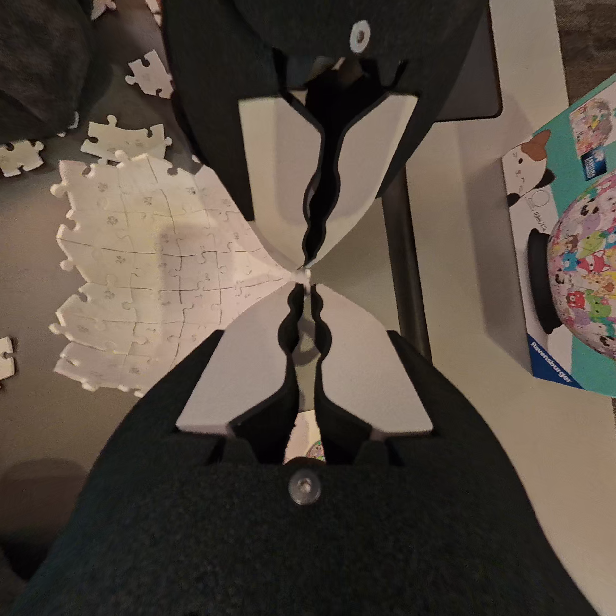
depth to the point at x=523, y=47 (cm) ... 22.7
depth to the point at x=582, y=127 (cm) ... 16.3
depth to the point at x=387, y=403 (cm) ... 6.9
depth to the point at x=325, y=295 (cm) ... 11.4
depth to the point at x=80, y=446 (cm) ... 18.8
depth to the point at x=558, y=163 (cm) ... 17.9
